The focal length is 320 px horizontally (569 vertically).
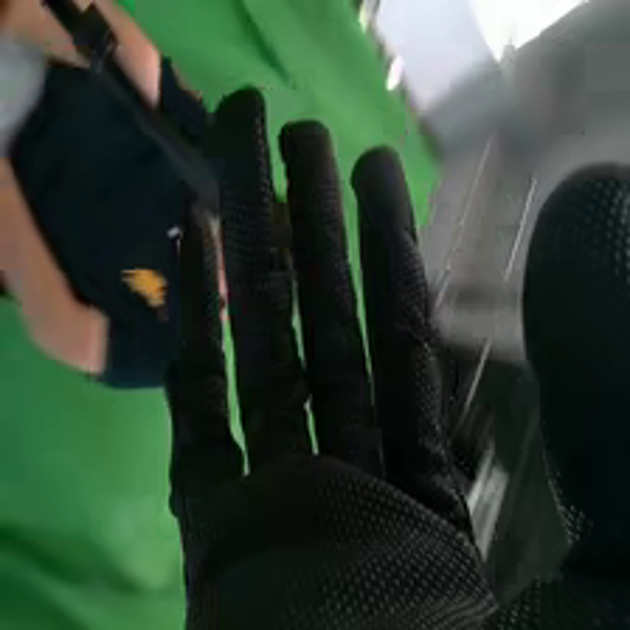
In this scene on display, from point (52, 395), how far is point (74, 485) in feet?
0.644

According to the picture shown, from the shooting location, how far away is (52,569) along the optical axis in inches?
43.20

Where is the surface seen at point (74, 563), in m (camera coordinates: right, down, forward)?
(-0.869, 0.504, 1.123)

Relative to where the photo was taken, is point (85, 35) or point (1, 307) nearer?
point (85, 35)

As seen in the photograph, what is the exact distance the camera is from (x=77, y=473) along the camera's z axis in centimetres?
113.2

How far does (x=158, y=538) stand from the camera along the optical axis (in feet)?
4.045

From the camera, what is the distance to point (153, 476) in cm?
122.9

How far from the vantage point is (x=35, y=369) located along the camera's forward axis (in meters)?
1.091

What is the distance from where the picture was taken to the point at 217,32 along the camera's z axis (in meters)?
1.224

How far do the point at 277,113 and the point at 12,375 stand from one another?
1073 millimetres

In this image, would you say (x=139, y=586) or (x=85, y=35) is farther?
(x=139, y=586)

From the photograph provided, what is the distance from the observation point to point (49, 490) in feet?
3.607

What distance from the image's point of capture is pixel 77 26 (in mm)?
332

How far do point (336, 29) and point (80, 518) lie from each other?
1.494 m

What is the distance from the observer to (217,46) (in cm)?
122.8

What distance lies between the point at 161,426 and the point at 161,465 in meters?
0.087

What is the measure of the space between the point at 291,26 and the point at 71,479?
1.282 meters

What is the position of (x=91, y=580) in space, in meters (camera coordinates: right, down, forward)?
(-0.821, 0.547, 1.141)

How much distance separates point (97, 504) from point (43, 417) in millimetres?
247

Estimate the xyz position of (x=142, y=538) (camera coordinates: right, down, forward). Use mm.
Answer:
(-675, 487, 1210)
